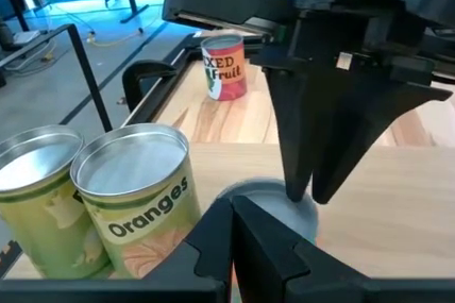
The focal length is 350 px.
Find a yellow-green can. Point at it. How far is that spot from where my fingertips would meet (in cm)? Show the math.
Where the fingertips would meet: pixel (228, 211), depth ~ 11.0 cm
Yellow-green can: pixel (131, 168), depth ~ 19.4 cm
Ahead = object depth - fingertip depth = 19.4 - 11.0 = 8.4 cm
Right of the fingertips ~ -4.7 cm
Down from the fingertips ~ -0.9 cm
Straight-line distance = sqrt(ahead**2 + right**2 + down**2) = sqrt(8.4**2 + (-4.7)**2 + (-0.9)**2) = 9.7 cm
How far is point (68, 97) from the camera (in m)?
2.723
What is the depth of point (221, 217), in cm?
8.8
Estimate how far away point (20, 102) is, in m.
2.787
